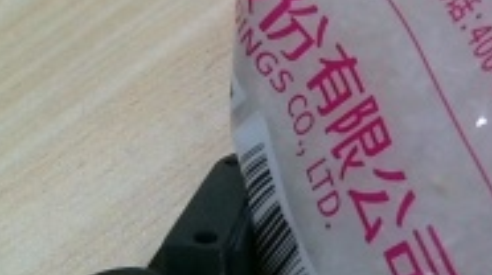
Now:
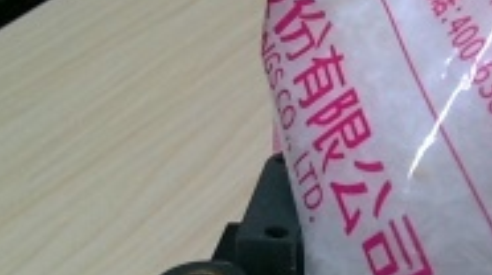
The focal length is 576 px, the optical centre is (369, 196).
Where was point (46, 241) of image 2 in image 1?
out of view
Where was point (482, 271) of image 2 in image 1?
moved
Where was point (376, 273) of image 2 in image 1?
moved
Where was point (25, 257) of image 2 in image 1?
out of view
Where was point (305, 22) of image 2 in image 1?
moved
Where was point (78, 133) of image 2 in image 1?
out of view
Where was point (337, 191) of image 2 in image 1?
moved
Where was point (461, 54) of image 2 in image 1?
moved
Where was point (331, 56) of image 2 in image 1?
moved
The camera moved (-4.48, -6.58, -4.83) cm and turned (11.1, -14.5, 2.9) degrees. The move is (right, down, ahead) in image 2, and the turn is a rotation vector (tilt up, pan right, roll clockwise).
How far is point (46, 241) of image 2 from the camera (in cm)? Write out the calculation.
Match in image 1: out of view, so can't triangulate
Estimated depth ~ 27.4 cm
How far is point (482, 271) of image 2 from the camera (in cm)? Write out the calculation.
Match in image 1: it moved, so can't triangulate
Estimated depth ~ 6.2 cm
